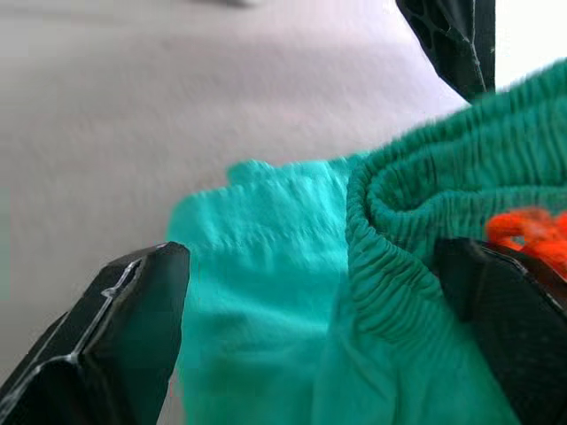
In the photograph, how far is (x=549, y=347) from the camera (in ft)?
0.204

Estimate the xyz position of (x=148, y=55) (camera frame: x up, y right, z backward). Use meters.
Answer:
(0.105, -0.092, -0.233)

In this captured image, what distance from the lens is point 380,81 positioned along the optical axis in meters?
0.248

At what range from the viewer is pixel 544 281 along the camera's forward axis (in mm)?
69

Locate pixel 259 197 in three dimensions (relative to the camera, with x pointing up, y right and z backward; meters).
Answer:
(0.006, -0.011, -0.160)

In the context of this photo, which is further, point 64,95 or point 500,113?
point 64,95

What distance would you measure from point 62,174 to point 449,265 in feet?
0.596

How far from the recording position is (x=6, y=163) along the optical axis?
0.175m

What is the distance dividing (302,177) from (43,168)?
13.3cm

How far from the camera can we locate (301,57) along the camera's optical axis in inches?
9.94

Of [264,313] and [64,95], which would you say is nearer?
[264,313]

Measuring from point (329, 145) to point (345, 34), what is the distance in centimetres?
11.9

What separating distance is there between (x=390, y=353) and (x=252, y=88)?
0.186 metres

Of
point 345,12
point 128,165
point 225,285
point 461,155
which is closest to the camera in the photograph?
point 461,155

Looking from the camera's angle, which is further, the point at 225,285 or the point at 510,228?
the point at 225,285

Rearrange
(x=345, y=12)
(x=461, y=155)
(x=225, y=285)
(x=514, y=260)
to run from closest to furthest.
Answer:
(x=514, y=260)
(x=461, y=155)
(x=225, y=285)
(x=345, y=12)

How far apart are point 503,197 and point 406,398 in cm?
6.0

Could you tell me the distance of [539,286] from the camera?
6.7cm

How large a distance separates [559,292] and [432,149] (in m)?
0.051

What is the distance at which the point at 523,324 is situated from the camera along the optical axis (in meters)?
0.068

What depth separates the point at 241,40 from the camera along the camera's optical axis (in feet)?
0.834

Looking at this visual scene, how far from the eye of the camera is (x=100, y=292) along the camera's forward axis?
0.068 meters

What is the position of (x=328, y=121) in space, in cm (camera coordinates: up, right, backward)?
(5.7, 2.9, -22.1)
